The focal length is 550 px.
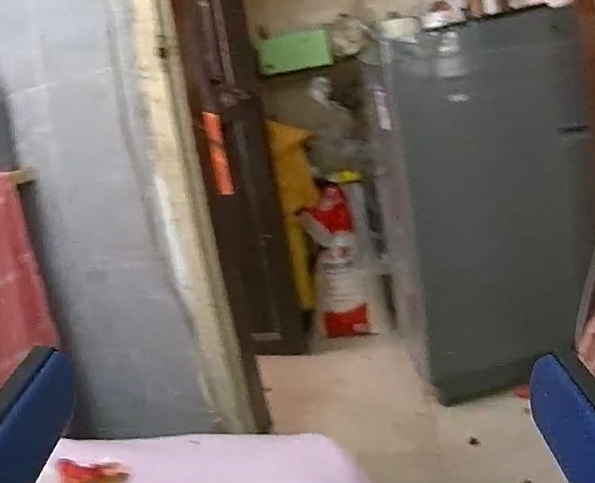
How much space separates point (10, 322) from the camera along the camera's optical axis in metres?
0.676

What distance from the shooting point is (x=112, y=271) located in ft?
2.665

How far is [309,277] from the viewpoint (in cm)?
176.1

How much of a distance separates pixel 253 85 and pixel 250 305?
663mm

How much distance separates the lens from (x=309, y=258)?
5.773 ft

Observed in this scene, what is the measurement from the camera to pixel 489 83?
41.05 inches

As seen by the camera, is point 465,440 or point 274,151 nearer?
point 465,440

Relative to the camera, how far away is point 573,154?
1.066 metres

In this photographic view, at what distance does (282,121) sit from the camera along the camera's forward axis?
1.761 metres

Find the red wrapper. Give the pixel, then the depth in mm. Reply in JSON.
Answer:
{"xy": [93, 477], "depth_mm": 346}

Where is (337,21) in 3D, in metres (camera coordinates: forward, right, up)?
(1.890, 0.148, 0.806)

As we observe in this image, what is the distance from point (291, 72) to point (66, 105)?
113.9 centimetres

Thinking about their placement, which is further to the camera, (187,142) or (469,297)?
(469,297)

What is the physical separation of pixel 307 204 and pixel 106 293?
3.197ft

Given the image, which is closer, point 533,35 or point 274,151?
point 533,35

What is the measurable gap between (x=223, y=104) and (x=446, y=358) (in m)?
0.923

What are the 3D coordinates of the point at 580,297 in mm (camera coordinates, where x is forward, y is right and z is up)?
(1138, 651, -140)

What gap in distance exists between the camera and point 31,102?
2.483 feet
